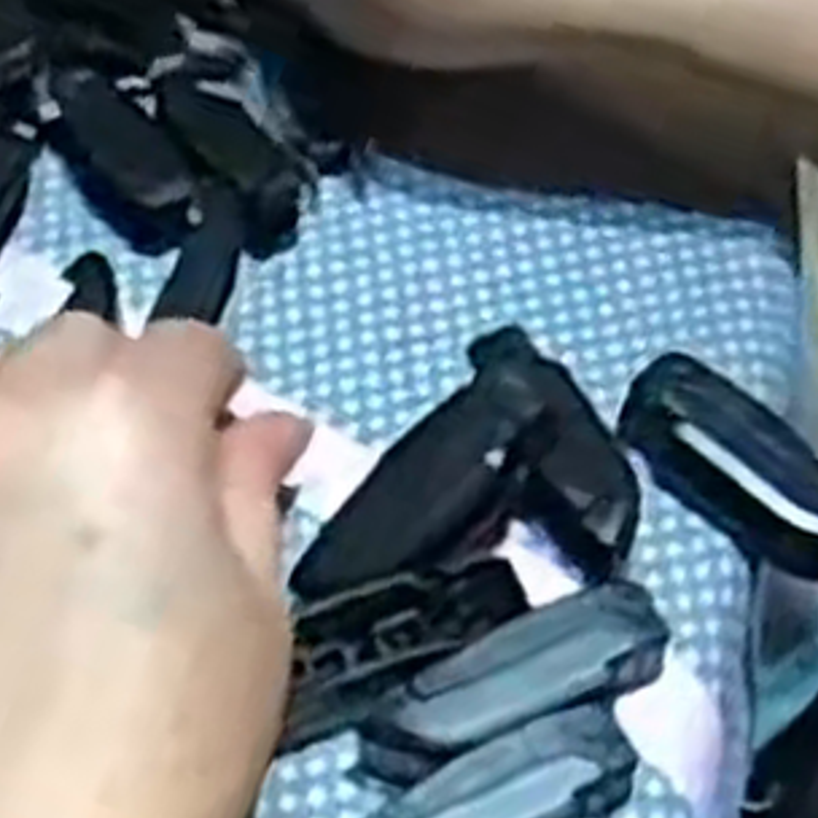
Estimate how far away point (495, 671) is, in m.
0.33
